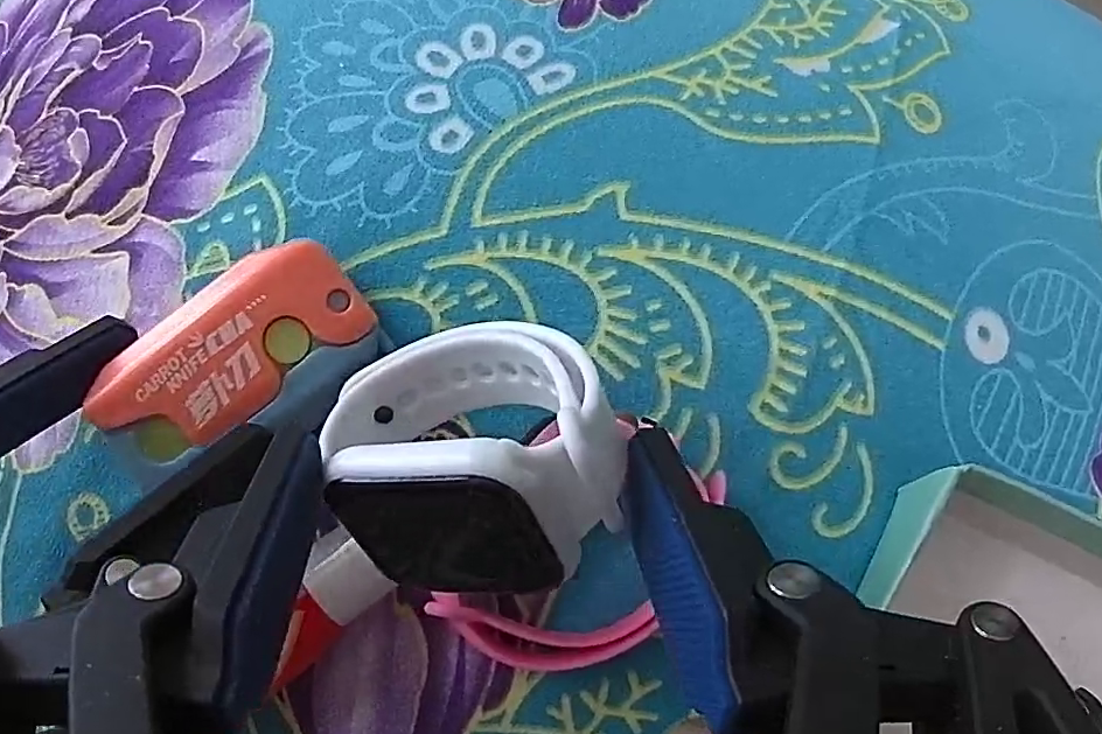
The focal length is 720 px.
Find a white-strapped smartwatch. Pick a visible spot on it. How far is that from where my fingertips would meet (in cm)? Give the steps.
Where the fingertips would meet: pixel (471, 459), depth ≈ 12.9 cm
White-strapped smartwatch: pixel (445, 516), depth ≈ 10.4 cm
Ahead = object depth − fingertip depth = 10.4 − 12.9 = -2.5 cm
Right of the fingertips ≈ -0.4 cm
Down from the fingertips ≈ 0.2 cm
Straight-line distance = √(ahead² + right² + down²) = √((-2.5)² + (-0.4)² + 0.2²) = 2.5 cm
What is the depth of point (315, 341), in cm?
15.7
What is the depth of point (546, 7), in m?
0.201
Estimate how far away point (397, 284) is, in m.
0.177
